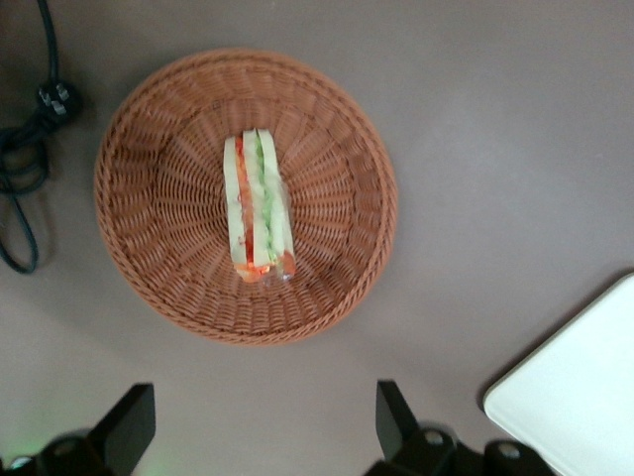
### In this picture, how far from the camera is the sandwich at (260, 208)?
0.323m

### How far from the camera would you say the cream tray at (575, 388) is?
0.489m

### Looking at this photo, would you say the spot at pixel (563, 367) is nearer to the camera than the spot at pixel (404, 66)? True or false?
False

